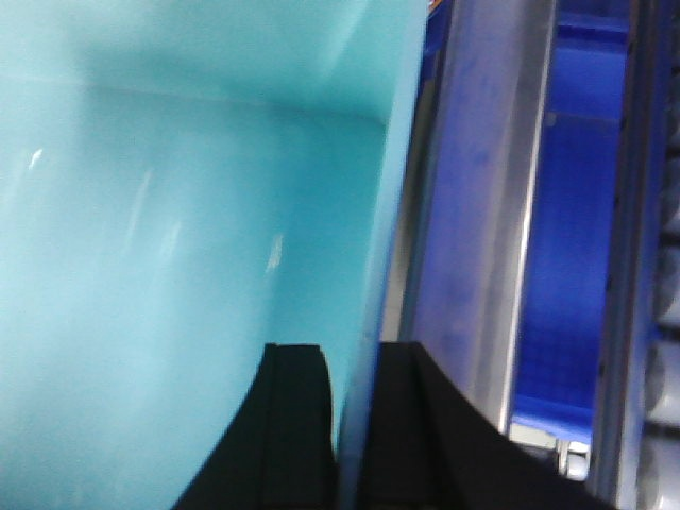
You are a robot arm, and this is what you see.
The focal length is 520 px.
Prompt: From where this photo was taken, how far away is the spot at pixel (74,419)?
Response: 20.9cm

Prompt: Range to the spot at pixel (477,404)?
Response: 21.0cm

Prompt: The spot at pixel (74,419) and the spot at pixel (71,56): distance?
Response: 15.1cm

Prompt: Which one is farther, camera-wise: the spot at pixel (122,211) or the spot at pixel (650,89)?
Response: the spot at pixel (650,89)

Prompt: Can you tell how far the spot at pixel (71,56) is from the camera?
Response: 22.8cm

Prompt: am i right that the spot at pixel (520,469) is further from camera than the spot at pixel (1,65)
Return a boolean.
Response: false

